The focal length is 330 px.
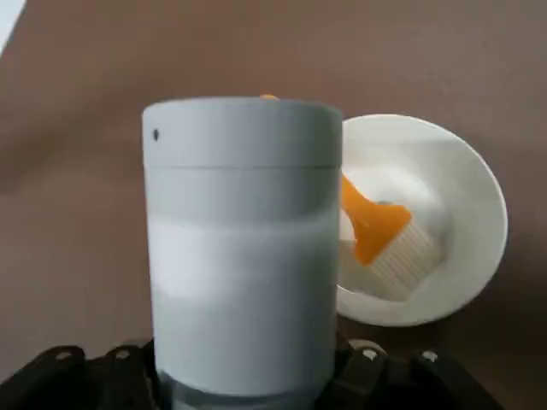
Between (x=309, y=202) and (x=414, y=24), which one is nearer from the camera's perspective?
(x=309, y=202)

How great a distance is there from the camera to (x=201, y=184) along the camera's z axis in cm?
7.4

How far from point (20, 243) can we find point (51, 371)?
0.730 ft

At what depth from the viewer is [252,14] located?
30.4 centimetres

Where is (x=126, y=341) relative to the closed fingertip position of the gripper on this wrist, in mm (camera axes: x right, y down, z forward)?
(-92, 38, 67)

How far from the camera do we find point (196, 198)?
2.94 inches

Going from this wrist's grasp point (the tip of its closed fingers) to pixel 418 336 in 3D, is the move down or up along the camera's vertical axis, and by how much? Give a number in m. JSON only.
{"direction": "down", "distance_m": 0.023}

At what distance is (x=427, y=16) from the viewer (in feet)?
0.878

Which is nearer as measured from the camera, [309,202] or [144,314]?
[309,202]

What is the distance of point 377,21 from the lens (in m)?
0.275

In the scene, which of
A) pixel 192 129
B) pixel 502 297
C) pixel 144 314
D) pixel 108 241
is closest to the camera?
pixel 192 129

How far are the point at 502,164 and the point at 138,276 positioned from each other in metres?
0.260

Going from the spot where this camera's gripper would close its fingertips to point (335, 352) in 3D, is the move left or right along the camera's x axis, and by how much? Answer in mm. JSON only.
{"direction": "right", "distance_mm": 29}

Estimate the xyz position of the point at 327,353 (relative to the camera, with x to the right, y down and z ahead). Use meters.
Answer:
(0.015, 0.041, 0.095)

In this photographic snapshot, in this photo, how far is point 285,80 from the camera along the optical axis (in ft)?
0.888

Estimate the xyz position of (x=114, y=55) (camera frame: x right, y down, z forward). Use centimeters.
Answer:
(-15.5, -14.9, 31.9)

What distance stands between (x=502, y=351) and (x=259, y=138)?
0.195 m

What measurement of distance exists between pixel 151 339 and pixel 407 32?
285mm

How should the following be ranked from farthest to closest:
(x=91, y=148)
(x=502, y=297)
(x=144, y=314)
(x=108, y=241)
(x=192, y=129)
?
(x=91, y=148), (x=108, y=241), (x=144, y=314), (x=502, y=297), (x=192, y=129)

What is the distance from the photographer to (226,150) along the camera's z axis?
71mm

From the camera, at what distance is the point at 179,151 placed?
7.4 centimetres

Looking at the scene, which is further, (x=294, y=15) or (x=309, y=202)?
(x=294, y=15)

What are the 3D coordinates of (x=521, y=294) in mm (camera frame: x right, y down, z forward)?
(143, 49, 190)

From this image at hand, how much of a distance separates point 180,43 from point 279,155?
289 mm

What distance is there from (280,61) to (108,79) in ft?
0.540

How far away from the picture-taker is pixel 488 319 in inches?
7.43

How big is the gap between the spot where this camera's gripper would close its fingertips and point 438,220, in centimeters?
11.9
